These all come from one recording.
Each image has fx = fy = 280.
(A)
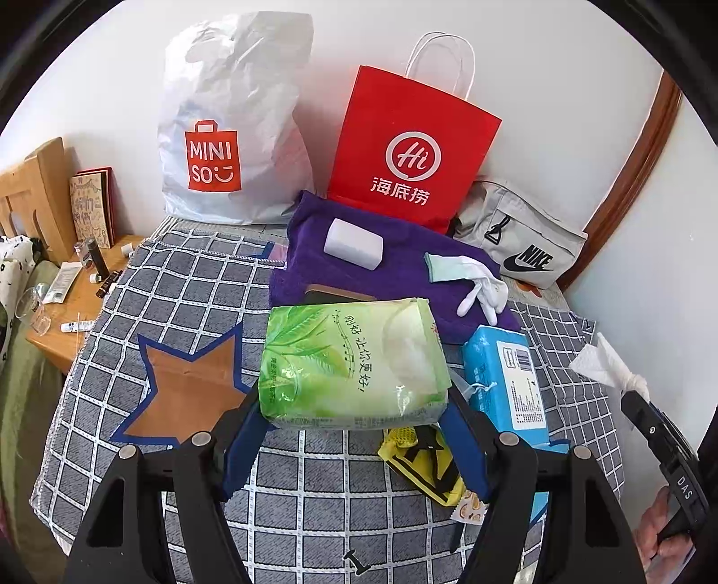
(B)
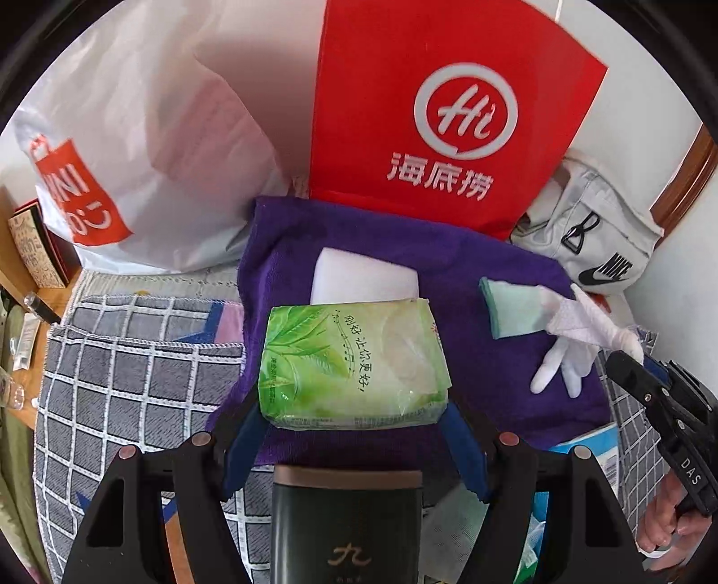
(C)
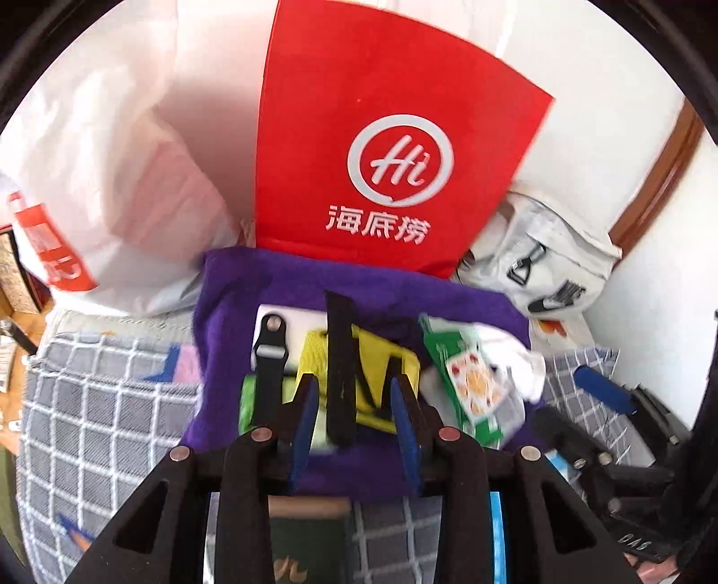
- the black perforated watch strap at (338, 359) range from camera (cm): 19
